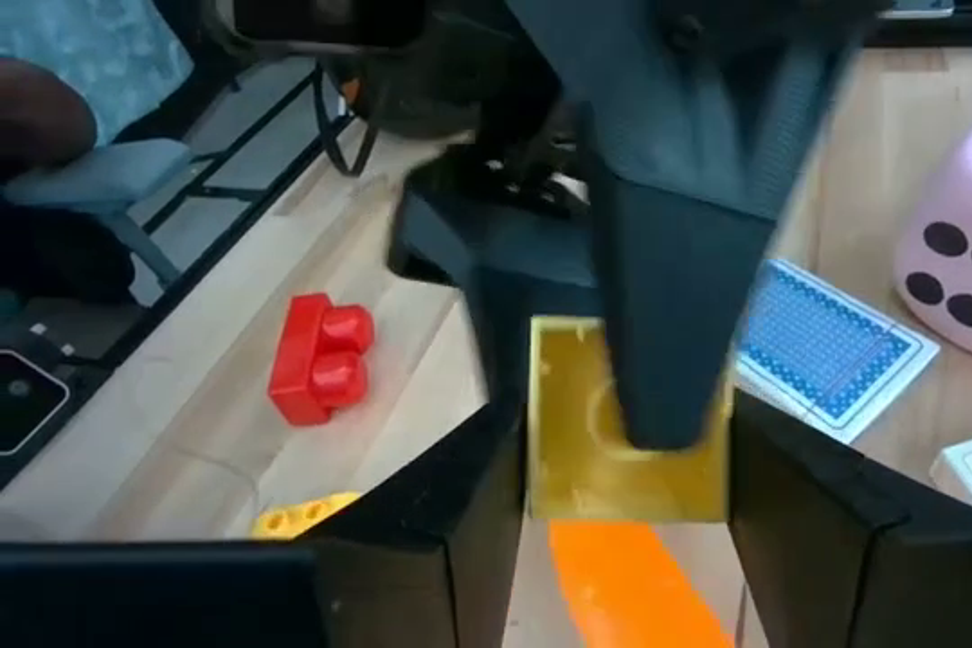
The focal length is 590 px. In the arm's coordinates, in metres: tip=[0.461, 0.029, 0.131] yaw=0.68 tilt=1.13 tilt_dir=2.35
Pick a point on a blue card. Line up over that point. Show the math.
Blue card: pixel (834, 359)
Spot straight below the gripper: (628, 420)
Offset right in the picture ≈ 0.077 m
Offset up in the picture ≈ 0.096 m
Picture right, in the arm's axes = (cos(yaw), sin(yaw)) = (cos(0.68), sin(0.68)) = (0.778, 0.629)
Picture up, in the arm's axes = (-sin(yaw), cos(yaw)) = (-0.629, 0.778)
Move = offset right × picture right + offset up × picture up = 0.077 × (0.778, 0.629) + 0.096 × (-0.629, 0.778) = (0.000, 0.123) m
New position = tip + move = (0.461, 0.029) + (0.000, 0.123) = (0.461, 0.152) m
Length of the move = √(0.000² + 0.123²) = 0.123 m
Lined up before the move (within 0.02 m)? 0.123 ≥ 0.02, so no
